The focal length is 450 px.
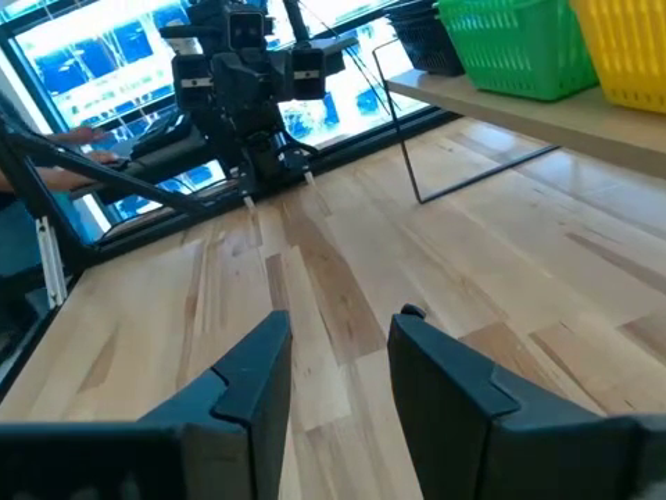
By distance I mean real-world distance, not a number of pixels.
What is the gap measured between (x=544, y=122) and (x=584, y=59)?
0.131ft

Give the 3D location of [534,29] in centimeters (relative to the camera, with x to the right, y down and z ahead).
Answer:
(10.4, -11.4, 24.1)

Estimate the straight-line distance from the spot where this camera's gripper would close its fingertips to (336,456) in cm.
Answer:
20.5

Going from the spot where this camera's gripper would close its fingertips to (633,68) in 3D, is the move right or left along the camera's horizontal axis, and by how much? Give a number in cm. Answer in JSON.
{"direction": "right", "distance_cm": 12.7}

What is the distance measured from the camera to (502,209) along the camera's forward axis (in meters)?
0.478

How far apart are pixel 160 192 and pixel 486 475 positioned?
2.357 feet

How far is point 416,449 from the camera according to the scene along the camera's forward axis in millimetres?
88

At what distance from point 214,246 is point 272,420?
59.1 cm

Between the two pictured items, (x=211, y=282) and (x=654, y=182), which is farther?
(x=211, y=282)

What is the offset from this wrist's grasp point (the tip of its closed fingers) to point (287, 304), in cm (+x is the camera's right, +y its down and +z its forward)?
(-4.8, 3.6, 33.7)

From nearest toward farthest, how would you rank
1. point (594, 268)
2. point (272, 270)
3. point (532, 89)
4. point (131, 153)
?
point (532, 89) < point (594, 268) < point (272, 270) < point (131, 153)

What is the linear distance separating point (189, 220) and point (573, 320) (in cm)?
59.6

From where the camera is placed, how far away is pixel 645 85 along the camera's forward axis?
0.202 m

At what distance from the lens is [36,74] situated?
2.598m

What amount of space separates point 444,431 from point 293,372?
0.297 metres

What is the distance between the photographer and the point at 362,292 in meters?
0.427

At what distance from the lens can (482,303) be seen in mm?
365

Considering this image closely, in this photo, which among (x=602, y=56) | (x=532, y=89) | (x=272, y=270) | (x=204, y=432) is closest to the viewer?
(x=204, y=432)

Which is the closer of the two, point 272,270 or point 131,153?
point 272,270

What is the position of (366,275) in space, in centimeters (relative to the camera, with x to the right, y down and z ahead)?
(3.2, 2.5, 44.8)

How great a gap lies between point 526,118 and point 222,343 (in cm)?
31.4

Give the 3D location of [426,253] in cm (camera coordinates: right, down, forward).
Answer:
(9.1, 0.3, 45.0)

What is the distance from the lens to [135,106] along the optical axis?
2852 millimetres

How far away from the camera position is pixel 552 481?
5.0 cm

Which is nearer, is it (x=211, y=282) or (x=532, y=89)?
(x=532, y=89)

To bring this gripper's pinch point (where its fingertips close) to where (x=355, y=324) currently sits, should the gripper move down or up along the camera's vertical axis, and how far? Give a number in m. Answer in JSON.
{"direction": "down", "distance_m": 0.045}

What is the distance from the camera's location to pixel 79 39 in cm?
262.4
